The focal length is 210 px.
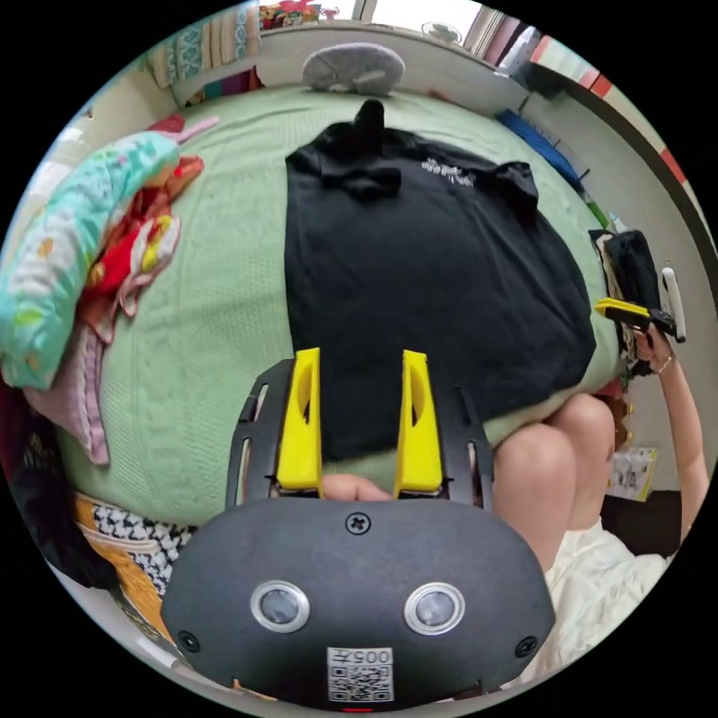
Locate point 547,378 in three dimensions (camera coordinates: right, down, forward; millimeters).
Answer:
(329, 28, 283)

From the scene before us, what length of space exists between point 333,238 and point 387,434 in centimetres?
25.2

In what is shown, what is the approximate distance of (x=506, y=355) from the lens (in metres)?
0.28

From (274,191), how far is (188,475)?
1.455 feet

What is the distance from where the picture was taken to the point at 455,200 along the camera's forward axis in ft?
0.99

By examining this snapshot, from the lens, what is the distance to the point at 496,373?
0.27 m

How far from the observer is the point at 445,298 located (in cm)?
26.7

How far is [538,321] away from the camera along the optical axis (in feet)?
0.97

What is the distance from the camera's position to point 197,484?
186mm

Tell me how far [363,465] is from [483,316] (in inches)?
10.44

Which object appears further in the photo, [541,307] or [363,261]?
[541,307]

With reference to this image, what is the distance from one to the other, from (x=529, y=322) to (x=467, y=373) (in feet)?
0.57

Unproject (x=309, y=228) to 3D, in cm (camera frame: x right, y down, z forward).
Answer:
(-6.9, -17.9, 24.1)

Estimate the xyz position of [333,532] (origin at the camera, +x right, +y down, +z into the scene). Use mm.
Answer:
(-7, 44, 44)

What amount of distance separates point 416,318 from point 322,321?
116 mm

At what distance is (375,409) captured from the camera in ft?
0.77

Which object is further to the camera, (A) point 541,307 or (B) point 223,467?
(A) point 541,307

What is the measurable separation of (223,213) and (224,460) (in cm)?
37.1

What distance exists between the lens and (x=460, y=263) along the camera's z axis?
0.919 feet

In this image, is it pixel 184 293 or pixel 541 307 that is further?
pixel 541 307

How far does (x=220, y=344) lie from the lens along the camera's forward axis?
221mm
